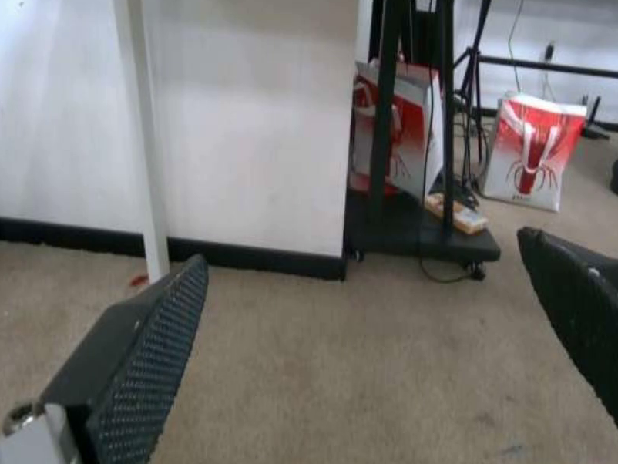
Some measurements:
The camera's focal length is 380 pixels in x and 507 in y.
Does the camera see the spot at pixel <616, 26> at a greater distance than the spot at pixel <45, 435>? Answer yes or no.
Answer:
yes
Next, the distance between the spot at pixel <119, 435> and the spot at pixel <442, 227>. Report lengths in inches.
Answer:
From the spot at pixel <119, 435> to the spot at pixel <442, 227> it is 41 inches.
is the spot at pixel <119, 435> more distant from the lens than the spot at pixel <209, 135>
Answer yes or no.
Answer:
no
The spot at pixel <102, 344> is how far from the camera? Report lengths in inches.
Answer:
The photo places the spot at pixel <102, 344> at a depth of 3 inches.
Straight-line distance, the spot at pixel <209, 135> to the spot at pixel <386, 406>? Report lengths in inches.
Answer:
The real-world distance between the spot at pixel <209, 135> and the spot at pixel <386, 406> is approximately 22 inches.
camera distance: the spot at pixel <386, 406> less than the spot at pixel <442, 227>? Answer yes or no.
Answer:
yes
Give an estimate of the distance between the spot at pixel <45, 435> and the spot at pixel <616, 26>. Report lengths in inches.
Answer:
Taking depth into account, the spot at pixel <45, 435> and the spot at pixel <616, 26> are 136 inches apart.
